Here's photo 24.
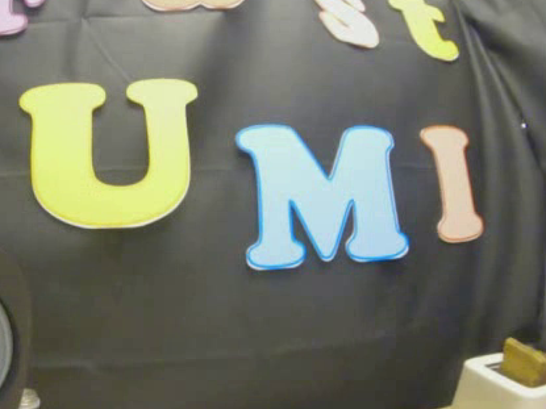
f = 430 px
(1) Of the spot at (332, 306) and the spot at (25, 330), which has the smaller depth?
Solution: The spot at (25, 330).
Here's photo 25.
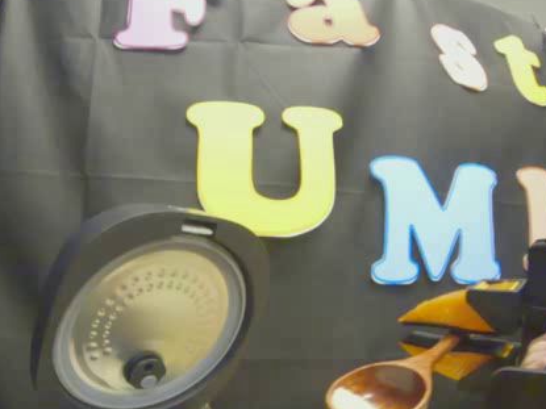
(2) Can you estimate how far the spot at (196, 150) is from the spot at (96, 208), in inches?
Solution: 10.4 in.
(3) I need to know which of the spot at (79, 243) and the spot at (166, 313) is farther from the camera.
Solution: The spot at (166, 313).
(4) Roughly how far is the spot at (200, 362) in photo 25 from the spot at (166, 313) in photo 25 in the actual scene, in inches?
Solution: 3.8 in.
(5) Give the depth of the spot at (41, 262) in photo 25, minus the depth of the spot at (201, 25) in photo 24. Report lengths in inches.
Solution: -5.4 in.
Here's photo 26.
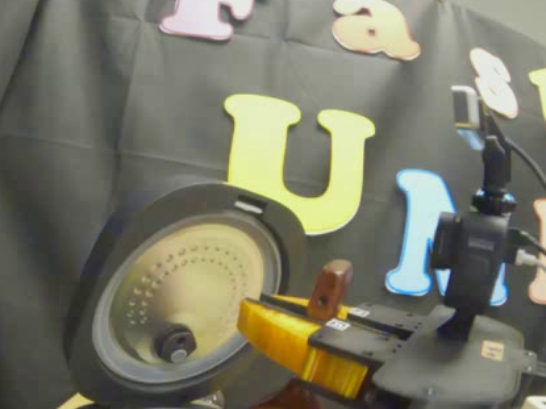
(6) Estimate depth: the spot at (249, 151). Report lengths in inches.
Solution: 36.7 in.
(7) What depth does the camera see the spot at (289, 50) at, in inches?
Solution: 41.3 in.
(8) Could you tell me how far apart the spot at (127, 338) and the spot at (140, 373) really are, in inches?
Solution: 2.2 in.
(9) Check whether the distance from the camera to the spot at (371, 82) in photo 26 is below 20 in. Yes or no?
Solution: No.
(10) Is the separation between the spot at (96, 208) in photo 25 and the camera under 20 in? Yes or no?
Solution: No.
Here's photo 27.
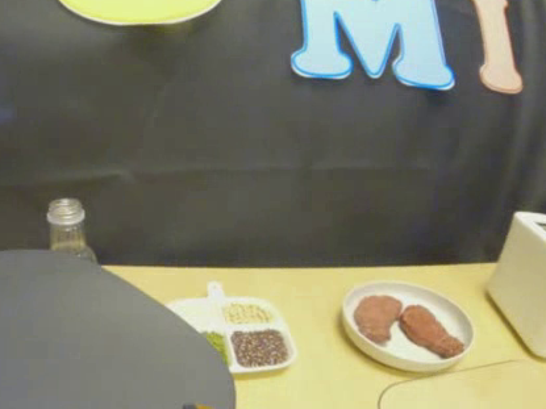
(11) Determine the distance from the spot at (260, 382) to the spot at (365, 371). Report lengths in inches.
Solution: 5.5 in.
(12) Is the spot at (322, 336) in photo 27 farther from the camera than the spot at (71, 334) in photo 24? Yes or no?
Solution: No.
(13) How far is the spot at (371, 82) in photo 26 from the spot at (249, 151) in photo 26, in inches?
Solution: 16.6 in.
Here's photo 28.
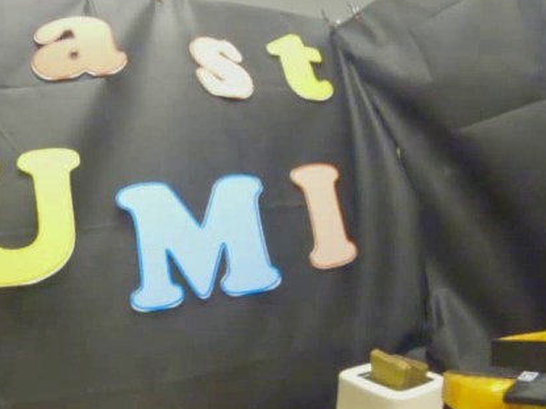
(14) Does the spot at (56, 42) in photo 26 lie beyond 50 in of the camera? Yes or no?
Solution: No.
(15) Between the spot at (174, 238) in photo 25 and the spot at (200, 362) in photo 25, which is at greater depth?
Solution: The spot at (200, 362) in photo 25.
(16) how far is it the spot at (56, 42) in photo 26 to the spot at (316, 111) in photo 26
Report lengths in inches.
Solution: 26.3 in.
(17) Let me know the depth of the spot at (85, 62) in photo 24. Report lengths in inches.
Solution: 31.0 in.
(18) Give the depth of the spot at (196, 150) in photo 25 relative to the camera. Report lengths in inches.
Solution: 35.9 in.
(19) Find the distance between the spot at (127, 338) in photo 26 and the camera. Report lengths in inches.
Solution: 14.2 in.
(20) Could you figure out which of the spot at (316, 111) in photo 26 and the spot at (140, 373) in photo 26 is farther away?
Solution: The spot at (316, 111) in photo 26.
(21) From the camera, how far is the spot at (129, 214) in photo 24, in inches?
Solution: 28.7 in.
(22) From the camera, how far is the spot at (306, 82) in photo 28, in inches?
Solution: 50.5 in.
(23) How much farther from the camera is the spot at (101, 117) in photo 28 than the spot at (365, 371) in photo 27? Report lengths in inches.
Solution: 17.7 in.
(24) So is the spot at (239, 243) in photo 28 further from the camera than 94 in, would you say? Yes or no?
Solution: No.
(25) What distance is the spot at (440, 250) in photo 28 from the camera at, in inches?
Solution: 45.2 in.
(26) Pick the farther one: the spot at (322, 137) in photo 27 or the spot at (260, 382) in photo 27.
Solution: The spot at (322, 137) in photo 27.
